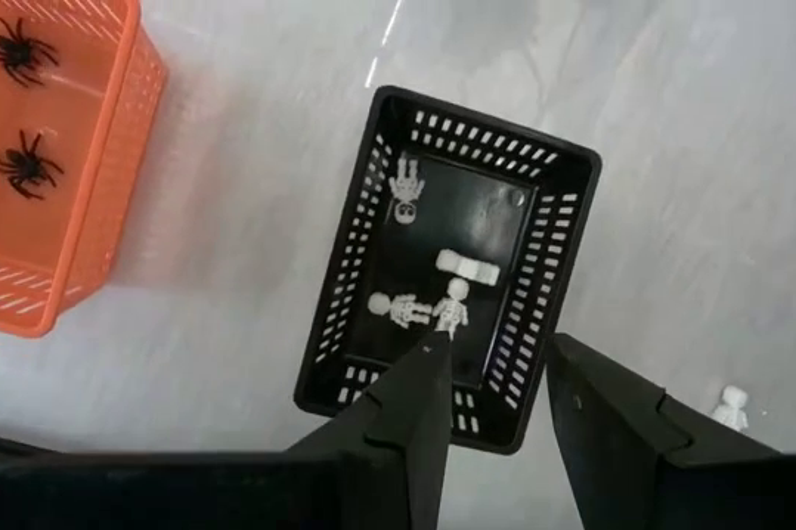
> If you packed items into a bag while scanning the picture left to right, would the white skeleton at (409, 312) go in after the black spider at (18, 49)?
Yes.
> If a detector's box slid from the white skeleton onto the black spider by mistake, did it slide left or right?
Left.
